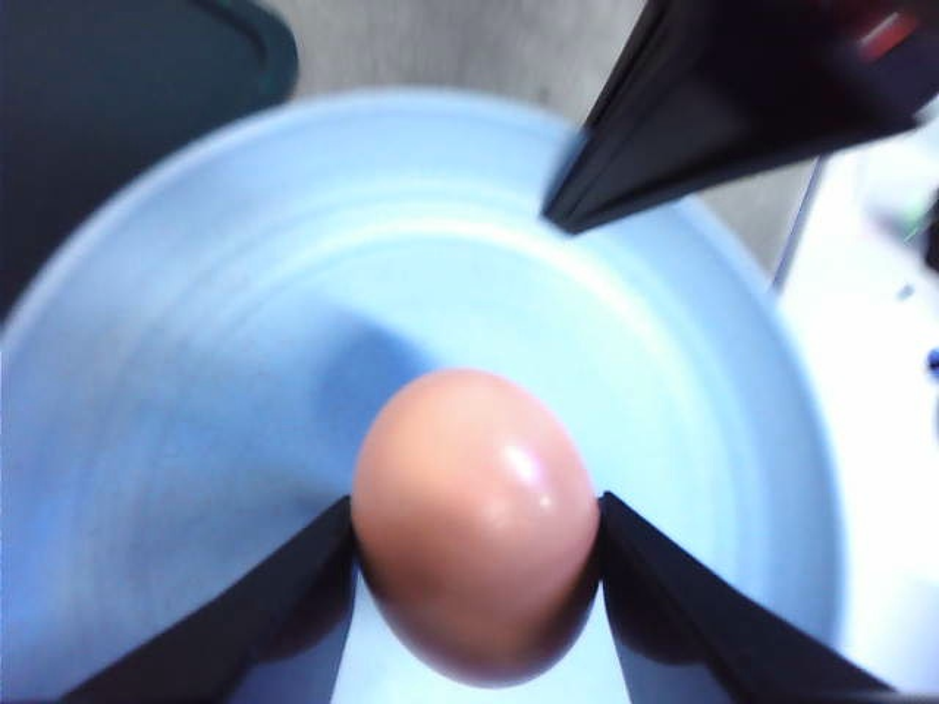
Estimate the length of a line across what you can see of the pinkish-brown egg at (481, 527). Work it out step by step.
Actual size ≈ 3.9 cm
Edge pixels: (354, 527), (596, 527)
Apparent size = 596 - 354 = 242 px
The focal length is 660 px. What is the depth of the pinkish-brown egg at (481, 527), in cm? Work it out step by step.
Depth = focal length · actual size / apparent size = 660 · 3.9 / 242 = 10.6 cm
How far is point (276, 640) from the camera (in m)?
0.081
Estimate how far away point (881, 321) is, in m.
0.299
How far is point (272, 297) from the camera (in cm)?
18.0
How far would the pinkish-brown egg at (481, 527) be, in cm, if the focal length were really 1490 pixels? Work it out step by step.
Depth = focal length · actual size / apparent size = 1490 · 3.9 / 242 = 24.0 cm
